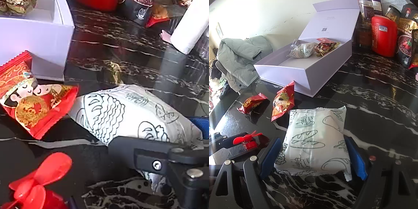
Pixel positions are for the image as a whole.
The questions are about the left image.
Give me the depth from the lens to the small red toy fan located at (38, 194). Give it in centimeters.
about 9.5 cm
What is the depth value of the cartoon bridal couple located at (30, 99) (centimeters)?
about 16.0 cm
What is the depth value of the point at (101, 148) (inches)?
about 6.8 in
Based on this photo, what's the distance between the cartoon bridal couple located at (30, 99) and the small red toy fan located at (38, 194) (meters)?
about 0.083 m
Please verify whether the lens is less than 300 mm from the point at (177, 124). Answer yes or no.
yes
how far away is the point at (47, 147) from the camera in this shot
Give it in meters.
about 0.155 m
